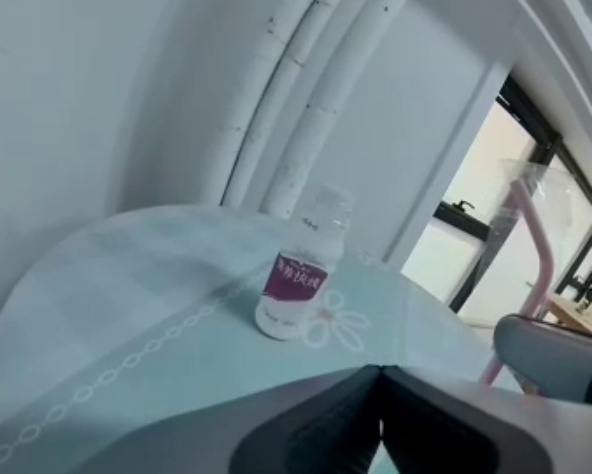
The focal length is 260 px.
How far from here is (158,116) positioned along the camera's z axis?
0.721 meters

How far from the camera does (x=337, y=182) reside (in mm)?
916

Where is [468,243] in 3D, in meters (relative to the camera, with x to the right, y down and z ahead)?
(1.137, 0.046, 1.507)

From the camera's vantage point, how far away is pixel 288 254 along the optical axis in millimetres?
286

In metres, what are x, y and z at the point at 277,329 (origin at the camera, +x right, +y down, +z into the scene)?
(-0.025, 0.110, 0.312)

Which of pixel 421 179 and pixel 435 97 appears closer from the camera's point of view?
pixel 435 97

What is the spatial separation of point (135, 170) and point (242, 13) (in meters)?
0.533

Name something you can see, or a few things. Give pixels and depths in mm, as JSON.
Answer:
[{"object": "bottle", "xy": [298, 275], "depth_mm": 283}]

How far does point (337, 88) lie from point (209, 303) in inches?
21.41

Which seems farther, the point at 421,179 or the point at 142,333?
the point at 421,179

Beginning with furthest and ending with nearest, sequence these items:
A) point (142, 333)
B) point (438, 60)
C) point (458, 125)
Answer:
1. point (458, 125)
2. point (438, 60)
3. point (142, 333)

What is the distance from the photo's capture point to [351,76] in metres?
0.579

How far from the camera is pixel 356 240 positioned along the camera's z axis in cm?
103.7

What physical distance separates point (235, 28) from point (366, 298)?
2.446ft

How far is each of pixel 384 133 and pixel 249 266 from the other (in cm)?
69.4

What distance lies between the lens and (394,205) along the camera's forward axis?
0.994 meters

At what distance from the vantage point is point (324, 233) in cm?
27.1

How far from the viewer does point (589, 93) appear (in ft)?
2.584
